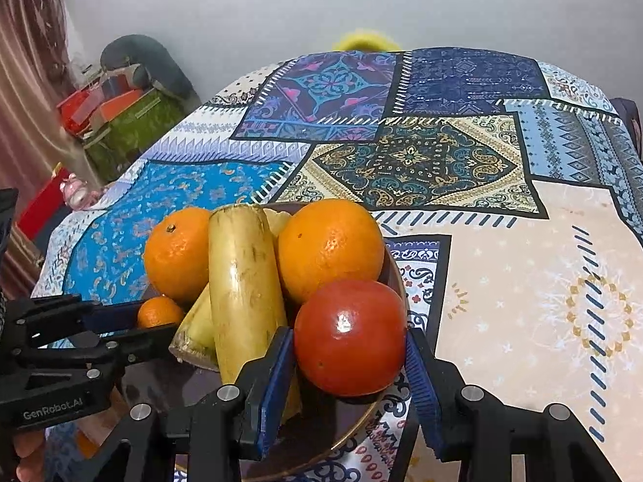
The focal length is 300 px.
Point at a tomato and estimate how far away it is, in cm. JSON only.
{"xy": [351, 327], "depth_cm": 10.6}
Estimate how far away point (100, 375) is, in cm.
9.4
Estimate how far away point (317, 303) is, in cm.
11.4
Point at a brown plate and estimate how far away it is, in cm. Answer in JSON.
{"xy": [326, 421], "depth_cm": 12.6}
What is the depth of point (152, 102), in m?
1.111
